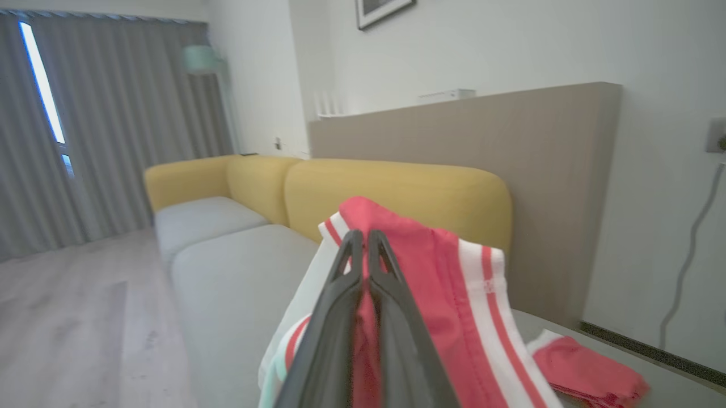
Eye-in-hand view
Give me the depth of the yellow sofa backrest @ x=397, y=192. A rough figure will do. About 0.9 metres.
Give me the depth of the beige wall panel @ x=471, y=130. A rough figure will do. About 0.9 metres.
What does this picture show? A dark gripper is holding up a red, white and pale-coloured cloth in front of a sofa with a yellow back and light grey seats.
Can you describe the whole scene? This is an indoor room with a long sofa that has yellow backrests and light grey seats, standing by a beige partition and white walls. Grey curtains and a pale green lamp are at the back left, above a light floor. In front, a dark gripper holds a red and white striped cloth, and another red and white cloth lies to the right.
